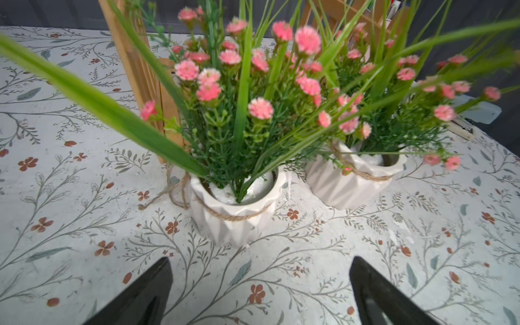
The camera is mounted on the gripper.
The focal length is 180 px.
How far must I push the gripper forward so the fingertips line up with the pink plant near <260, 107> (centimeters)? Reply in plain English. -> About 1.3 centimetres along the axis.
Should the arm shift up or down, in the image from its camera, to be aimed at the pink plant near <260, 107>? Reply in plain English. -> Shift up.
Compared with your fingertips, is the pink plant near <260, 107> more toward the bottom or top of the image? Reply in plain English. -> The pink plant near <260, 107> is nearer the top of the image than the fingertips.
